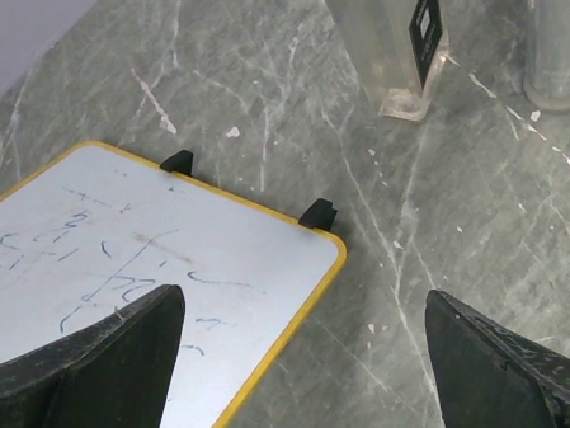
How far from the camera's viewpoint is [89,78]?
0.567 metres

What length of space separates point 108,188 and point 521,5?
0.381 m

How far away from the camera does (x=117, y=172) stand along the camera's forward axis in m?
0.458

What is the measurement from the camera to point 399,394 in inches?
13.98

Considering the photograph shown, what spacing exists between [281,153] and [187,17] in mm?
204

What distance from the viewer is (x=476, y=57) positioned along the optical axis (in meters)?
0.406

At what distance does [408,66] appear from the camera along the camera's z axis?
331 millimetres

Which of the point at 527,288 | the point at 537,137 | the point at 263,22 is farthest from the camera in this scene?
the point at 263,22

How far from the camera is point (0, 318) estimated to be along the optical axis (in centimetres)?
35.0

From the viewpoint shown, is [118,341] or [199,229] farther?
[199,229]

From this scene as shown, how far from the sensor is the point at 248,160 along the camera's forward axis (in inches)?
18.09

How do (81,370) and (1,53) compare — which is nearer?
(81,370)

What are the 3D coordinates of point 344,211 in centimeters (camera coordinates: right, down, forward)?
(5.0, -0.2, 41.1)

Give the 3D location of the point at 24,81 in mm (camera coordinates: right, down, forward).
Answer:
(-308, -156, 606)

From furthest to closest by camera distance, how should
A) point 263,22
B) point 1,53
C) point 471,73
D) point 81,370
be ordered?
1. point 1,53
2. point 263,22
3. point 471,73
4. point 81,370

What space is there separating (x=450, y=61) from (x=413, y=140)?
0.246 ft

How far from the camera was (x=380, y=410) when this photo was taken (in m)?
0.357

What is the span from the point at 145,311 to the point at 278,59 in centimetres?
39.8

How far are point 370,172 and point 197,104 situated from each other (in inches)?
7.61

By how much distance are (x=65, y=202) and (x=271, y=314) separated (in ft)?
0.721

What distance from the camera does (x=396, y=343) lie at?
0.366 metres

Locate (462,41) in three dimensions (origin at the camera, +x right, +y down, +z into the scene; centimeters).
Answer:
(14.9, -14.4, 41.5)

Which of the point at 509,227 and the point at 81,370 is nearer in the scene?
the point at 81,370
